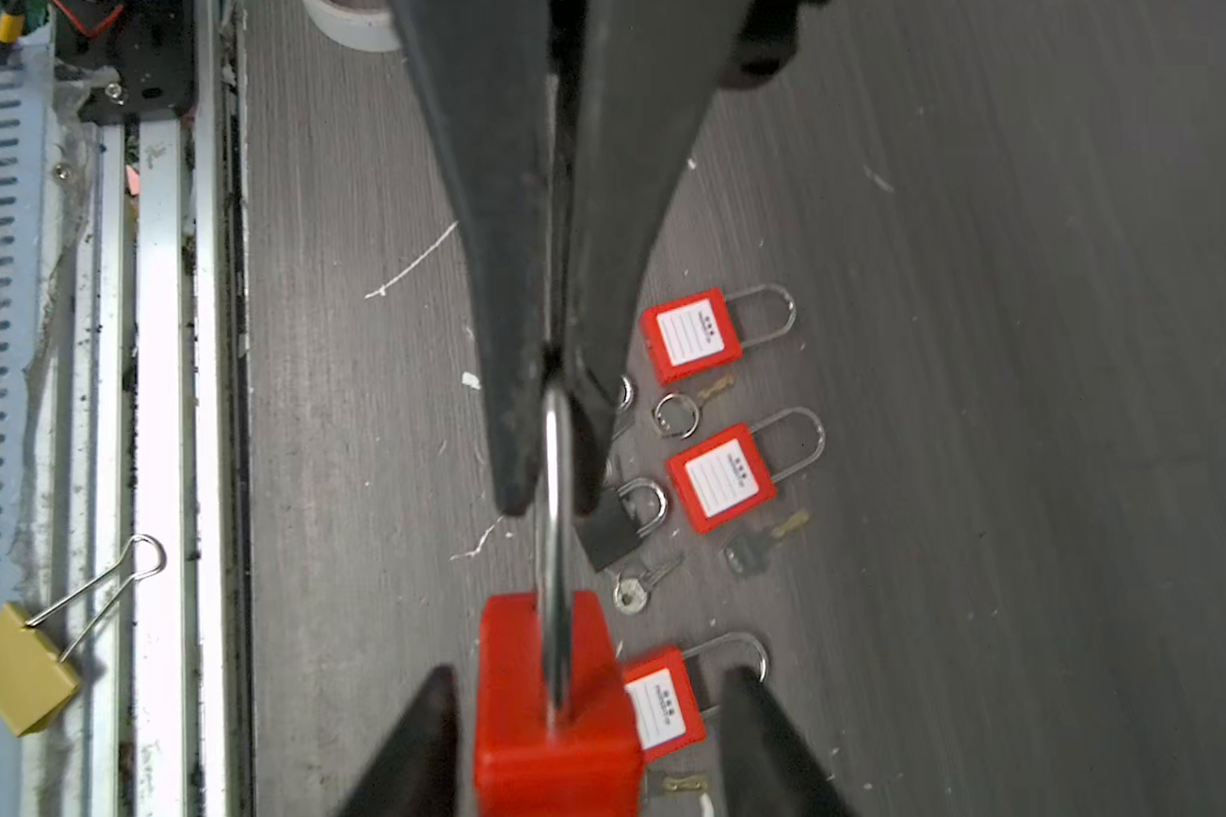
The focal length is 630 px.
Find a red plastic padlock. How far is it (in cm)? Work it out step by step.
Position in the image: (556, 781)
Edges: (475, 742), (638, 742)
Size in the image = 638 - 475 = 163 px
Actual size ~ 2.0 cm
Depth = focal length * actual size / size in the image = 630 * 2.0 / 163 = 7.7 cm
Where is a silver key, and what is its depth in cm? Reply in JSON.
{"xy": [632, 589], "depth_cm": 32.6}
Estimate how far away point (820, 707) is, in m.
0.32
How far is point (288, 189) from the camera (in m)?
0.36
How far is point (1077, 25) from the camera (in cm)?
43.1
